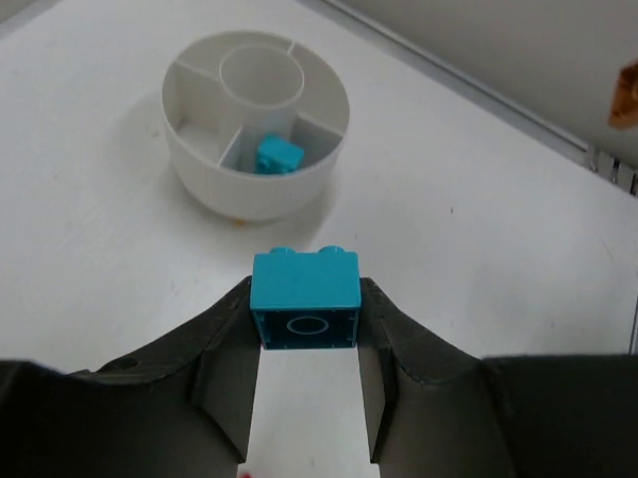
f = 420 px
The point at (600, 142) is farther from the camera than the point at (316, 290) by 0.433 m.
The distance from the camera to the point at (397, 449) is 0.062 m.
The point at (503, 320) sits 0.397 m from the camera.
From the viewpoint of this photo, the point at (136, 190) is 0.373 m away.
